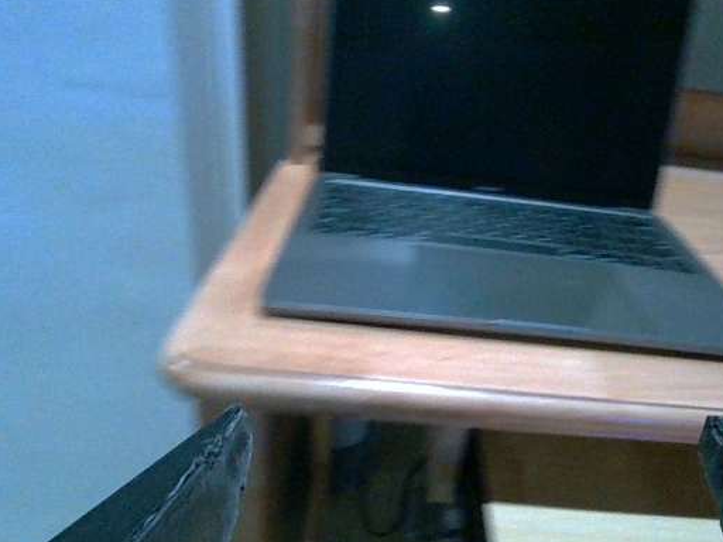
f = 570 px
Give the distance from the end effector fingertips to the laptop at pixel 504,243. Answer: ~0.32 m.
